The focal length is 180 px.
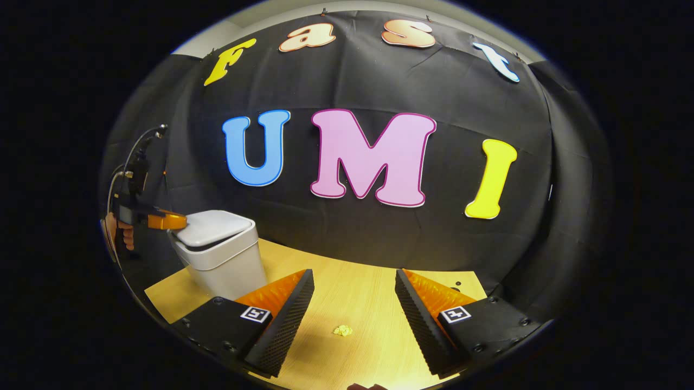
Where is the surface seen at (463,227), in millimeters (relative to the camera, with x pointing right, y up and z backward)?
(430, -120, -536)

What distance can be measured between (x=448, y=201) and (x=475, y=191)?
11.2cm

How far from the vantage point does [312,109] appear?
47.1cm

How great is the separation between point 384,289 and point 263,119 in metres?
0.80

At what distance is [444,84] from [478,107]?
136mm

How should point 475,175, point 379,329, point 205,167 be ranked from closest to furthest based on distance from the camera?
point 379,329
point 475,175
point 205,167

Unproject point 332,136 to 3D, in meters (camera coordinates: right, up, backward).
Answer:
(-0.048, 0.214, -0.483)

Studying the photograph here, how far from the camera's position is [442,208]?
20.68 inches

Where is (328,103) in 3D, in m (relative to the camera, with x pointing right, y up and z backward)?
(-0.063, 0.334, -0.453)

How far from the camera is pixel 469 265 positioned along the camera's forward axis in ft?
1.98

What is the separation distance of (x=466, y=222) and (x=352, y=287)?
494 millimetres

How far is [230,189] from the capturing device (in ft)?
1.98

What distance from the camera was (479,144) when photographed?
16.05 inches

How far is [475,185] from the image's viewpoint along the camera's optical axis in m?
0.47

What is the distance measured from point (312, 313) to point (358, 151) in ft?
1.90

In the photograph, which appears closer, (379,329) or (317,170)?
(379,329)

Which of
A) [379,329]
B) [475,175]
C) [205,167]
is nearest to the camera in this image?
[379,329]

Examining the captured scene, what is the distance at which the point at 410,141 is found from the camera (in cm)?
45.1

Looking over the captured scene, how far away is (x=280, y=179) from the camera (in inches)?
22.99

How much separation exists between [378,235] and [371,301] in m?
0.27

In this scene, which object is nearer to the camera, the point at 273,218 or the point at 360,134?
the point at 360,134

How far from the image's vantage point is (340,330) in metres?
0.34
